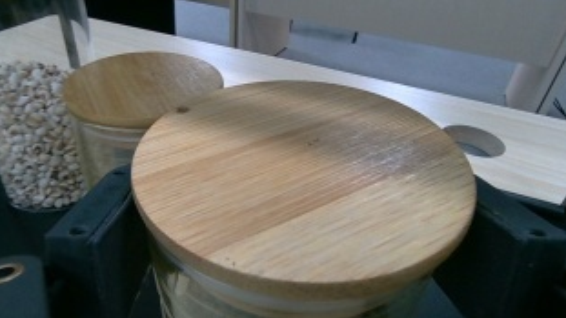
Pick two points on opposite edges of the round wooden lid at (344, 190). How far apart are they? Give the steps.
Real size ≈ 6.2 cm
Edges: (135, 190), (474, 190)
Apparent size = 474 − 135 = 339 px
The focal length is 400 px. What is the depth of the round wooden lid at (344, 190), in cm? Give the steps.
Distance from the camera = focal length × real size / apparent size = 400 × 6.2 / 339 = 7.3 cm
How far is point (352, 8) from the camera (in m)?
1.64
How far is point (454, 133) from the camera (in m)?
0.36
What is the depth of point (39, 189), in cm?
21.9
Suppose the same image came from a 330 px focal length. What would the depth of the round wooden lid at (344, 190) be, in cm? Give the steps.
Distance from the camera = focal length × real size / apparent size = 330 × 6.2 / 339 = 6.0 cm
